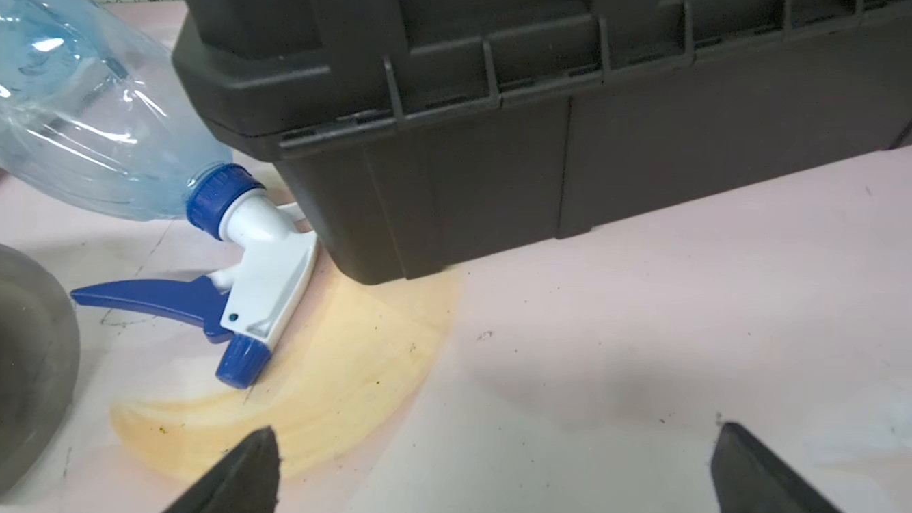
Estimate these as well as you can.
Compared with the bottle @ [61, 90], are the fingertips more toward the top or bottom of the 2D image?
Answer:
The fingertips are closer to the bottom edge than the bottle @ [61, 90].
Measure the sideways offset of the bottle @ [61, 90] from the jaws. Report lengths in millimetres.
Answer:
Just about 183 mm left.
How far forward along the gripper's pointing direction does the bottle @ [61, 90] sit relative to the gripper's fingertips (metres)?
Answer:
0.127 m or so.
